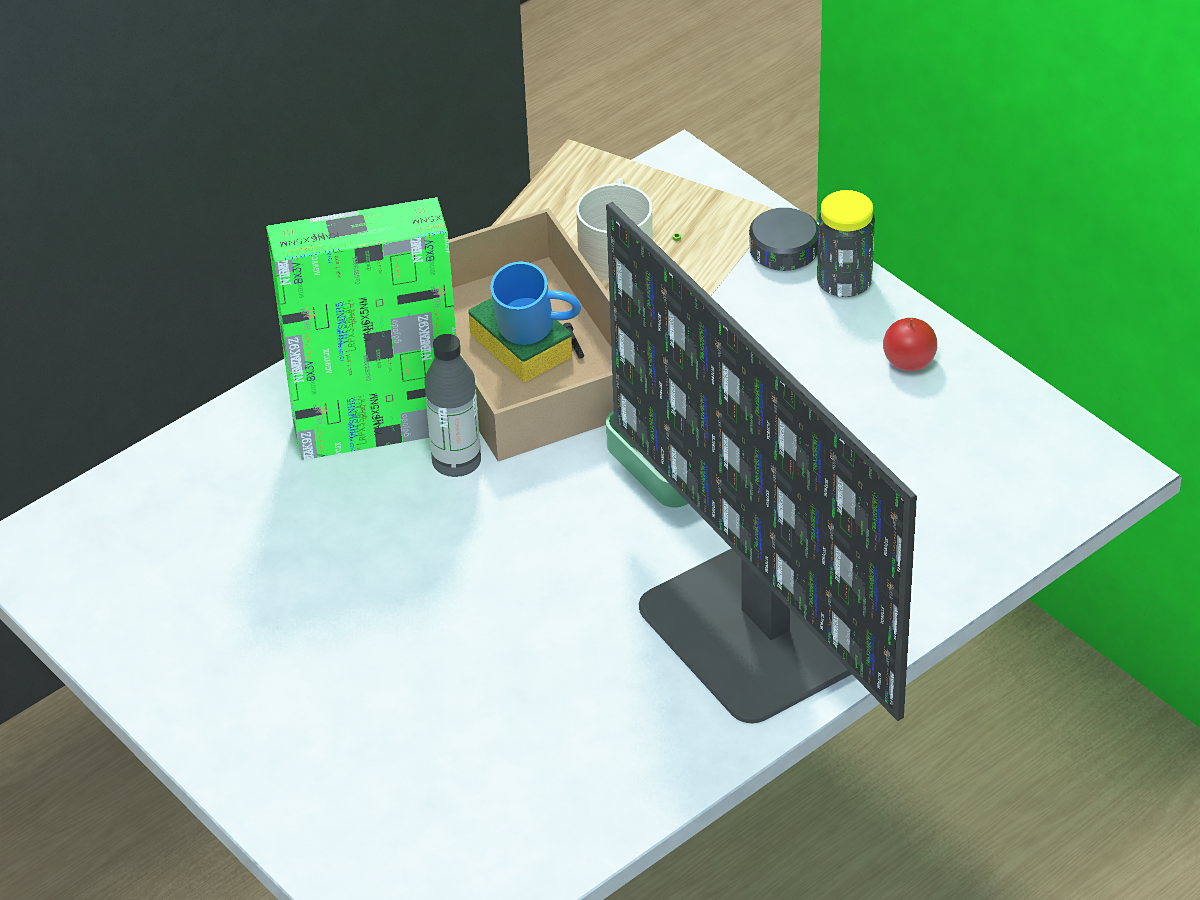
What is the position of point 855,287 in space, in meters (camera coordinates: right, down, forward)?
(0.305, -0.194, 3.763)

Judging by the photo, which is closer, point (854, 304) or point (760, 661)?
point (760, 661)

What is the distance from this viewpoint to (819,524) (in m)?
3.131

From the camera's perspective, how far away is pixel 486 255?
379.5cm

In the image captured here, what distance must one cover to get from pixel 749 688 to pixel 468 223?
1.241 meters

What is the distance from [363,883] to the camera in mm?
3175

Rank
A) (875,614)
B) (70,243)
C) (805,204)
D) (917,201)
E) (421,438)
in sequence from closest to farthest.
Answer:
(875,614) → (421,438) → (70,243) → (917,201) → (805,204)

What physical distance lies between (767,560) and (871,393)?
44.8cm

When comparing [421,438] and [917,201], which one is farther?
[917,201]

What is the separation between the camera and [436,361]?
3.485 metres

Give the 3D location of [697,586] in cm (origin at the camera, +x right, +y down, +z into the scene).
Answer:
(10.6, 14.9, 343.7)

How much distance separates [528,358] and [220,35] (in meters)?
0.592

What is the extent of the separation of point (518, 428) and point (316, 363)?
243 millimetres

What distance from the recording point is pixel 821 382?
12.057 ft

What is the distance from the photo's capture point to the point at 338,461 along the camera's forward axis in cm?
360.6

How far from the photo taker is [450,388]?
11.450 feet

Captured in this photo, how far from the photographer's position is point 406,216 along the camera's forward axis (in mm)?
3441

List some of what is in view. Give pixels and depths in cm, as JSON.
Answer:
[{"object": "box", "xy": [361, 322], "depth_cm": 348.3}, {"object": "can", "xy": [783, 239], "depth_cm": 380.2}]
